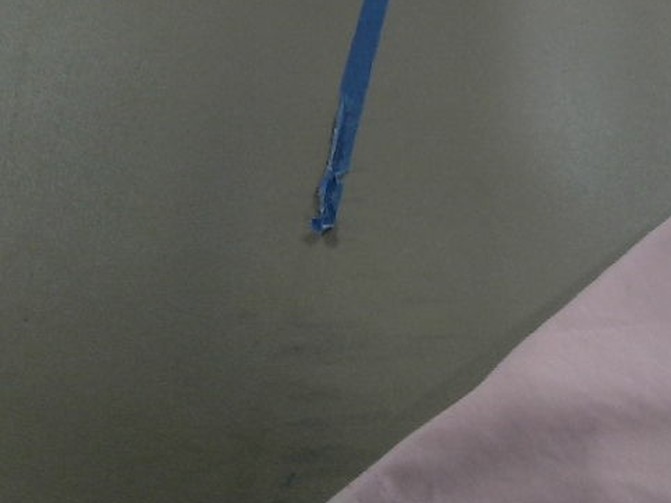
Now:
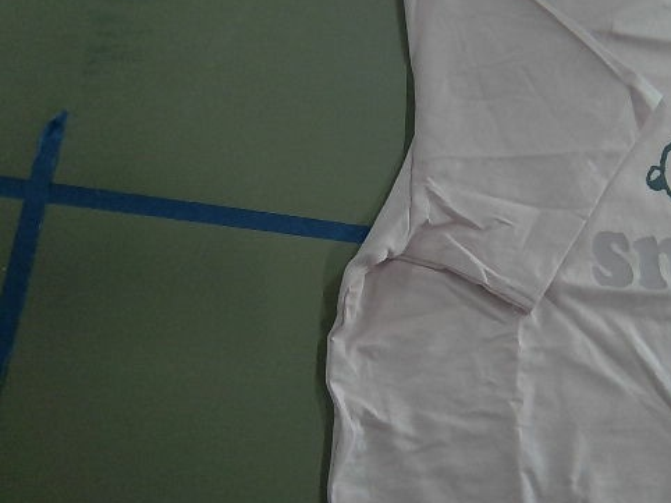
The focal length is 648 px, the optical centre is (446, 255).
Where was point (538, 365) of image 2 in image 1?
out of view
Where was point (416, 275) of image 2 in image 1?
out of view
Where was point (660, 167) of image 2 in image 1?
out of view
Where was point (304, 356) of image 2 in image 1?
out of view
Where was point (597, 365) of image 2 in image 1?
out of view
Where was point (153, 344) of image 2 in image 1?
out of view
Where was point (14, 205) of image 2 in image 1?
out of view
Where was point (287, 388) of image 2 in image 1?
out of view
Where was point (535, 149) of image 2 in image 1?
out of view
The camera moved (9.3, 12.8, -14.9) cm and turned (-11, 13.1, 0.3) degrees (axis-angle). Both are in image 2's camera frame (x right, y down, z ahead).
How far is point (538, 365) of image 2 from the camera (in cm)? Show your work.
Match in image 1: out of view, so can't triangulate
Depth by eye ≈ 34.9 cm
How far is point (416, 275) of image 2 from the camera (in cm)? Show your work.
Match in image 1: out of view, so can't triangulate
Depth by eye ≈ 34.4 cm
